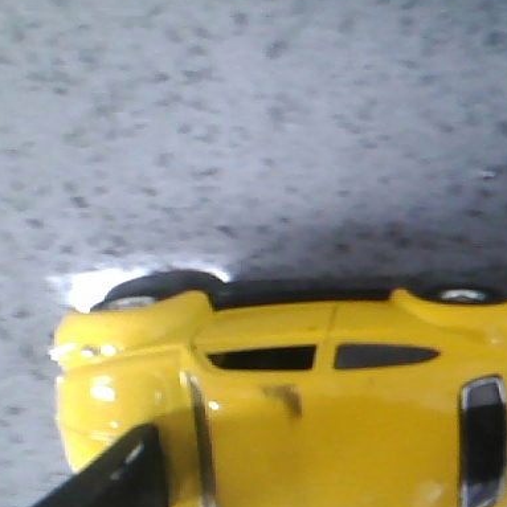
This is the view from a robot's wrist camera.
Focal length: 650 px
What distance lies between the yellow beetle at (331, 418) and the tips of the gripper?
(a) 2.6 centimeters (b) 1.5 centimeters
b
